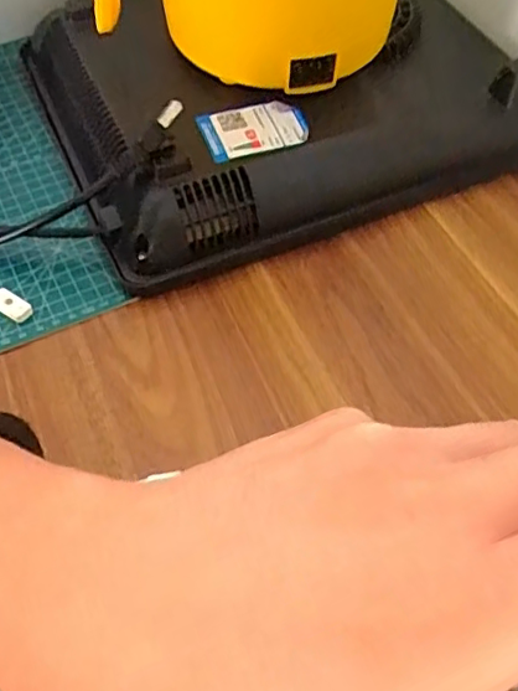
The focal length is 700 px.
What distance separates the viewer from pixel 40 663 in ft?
0.519

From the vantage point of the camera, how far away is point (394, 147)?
458 mm

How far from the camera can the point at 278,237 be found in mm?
444

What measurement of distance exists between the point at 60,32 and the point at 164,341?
0.267m

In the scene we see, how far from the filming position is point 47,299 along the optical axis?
1.396 ft

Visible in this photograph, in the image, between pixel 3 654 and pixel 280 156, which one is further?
pixel 280 156

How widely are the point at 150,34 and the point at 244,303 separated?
22.5 centimetres

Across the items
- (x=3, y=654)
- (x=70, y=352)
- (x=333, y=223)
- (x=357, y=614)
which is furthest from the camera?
(x=333, y=223)

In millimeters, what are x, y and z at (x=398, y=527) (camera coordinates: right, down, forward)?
(27, 35, 135)

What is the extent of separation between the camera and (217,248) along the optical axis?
0.432m

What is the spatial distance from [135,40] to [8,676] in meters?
0.451

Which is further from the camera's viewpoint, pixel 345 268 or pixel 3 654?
pixel 345 268

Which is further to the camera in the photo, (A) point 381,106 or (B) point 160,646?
(A) point 381,106

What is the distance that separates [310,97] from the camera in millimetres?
453

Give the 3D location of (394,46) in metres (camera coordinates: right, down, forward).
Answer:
(0.100, -0.221, 0.507)

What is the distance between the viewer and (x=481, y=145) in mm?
490

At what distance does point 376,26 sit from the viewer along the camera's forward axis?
43.4 cm

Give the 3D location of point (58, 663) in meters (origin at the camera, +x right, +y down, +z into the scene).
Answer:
(-0.044, 0.070, 0.155)

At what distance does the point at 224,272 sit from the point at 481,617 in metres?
0.333

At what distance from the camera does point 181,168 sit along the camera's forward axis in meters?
0.411

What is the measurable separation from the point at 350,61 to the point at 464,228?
133mm

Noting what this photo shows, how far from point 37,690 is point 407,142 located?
1.330 ft

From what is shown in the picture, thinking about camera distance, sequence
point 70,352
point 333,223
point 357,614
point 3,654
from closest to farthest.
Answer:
point 357,614 < point 3,654 < point 70,352 < point 333,223
